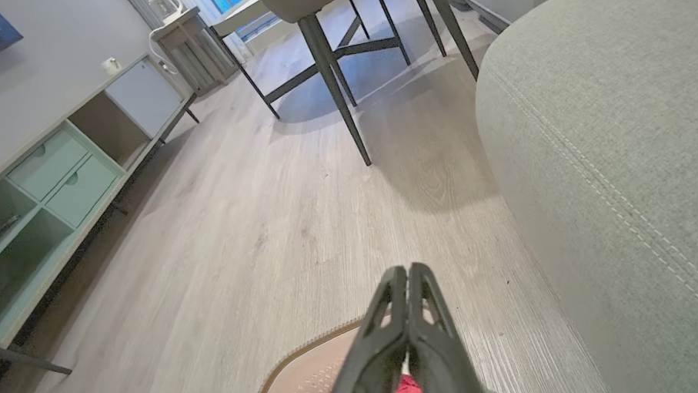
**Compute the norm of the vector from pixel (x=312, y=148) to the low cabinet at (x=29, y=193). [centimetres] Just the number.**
106.9

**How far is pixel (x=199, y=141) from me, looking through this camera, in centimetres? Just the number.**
243.9

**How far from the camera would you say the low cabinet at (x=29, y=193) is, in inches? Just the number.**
61.5

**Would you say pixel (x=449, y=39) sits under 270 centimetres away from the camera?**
Yep.

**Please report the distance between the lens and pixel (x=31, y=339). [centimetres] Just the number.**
162.9

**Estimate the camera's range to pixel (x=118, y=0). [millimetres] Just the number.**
3367

